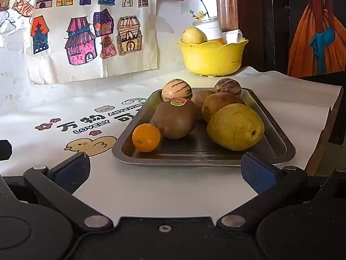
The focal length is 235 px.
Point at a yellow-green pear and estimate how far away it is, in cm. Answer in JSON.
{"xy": [235, 127], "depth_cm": 23.9}
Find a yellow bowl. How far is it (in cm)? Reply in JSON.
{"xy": [213, 58], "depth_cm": 60.4}
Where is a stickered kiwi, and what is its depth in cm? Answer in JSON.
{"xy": [175, 120], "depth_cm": 28.3}
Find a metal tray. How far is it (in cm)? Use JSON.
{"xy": [275, 157], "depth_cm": 21.6}
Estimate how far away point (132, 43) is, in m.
0.615
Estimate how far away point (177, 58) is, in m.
0.743
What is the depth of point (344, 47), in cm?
105.4
